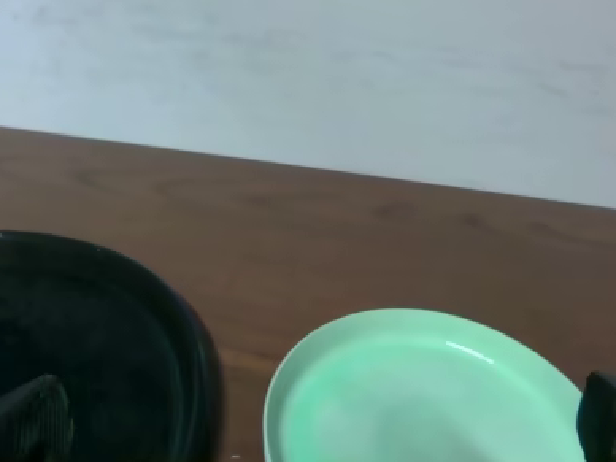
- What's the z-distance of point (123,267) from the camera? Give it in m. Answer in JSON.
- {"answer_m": 0.396}
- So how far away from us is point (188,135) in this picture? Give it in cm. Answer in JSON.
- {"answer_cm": 62.4}
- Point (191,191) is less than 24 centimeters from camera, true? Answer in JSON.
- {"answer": false}
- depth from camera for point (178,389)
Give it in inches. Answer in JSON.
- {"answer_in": 12.2}
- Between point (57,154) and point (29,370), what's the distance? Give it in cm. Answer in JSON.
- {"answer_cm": 35.7}
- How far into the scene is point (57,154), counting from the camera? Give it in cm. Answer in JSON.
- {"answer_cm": 60.3}
